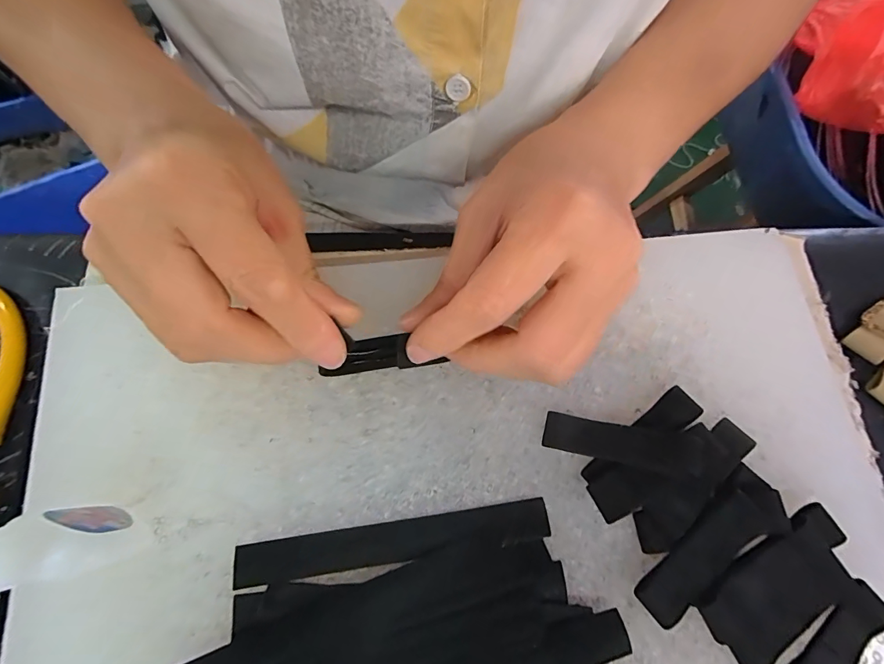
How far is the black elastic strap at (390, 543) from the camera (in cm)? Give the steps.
Edge pixels: (234, 569), (547, 515)
Real size ≈ 12.6 cm
Apparent size = √((547 - 234)² + (569 - 515)²) = 318 px
Focal length ≈ 410 px
Depth = focal length · real size / apparent size = 410 · 12.6 / 318 = 16.2 cm
